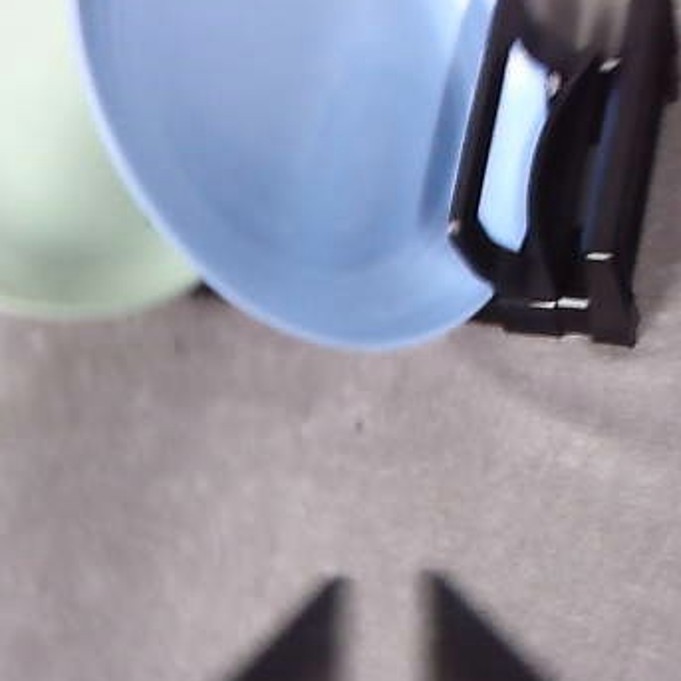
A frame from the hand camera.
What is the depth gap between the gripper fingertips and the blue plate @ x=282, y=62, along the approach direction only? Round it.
23 centimetres
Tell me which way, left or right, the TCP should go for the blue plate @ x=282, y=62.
left
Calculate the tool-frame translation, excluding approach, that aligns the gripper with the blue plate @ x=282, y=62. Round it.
3 centimetres to the left; 6 centimetres up
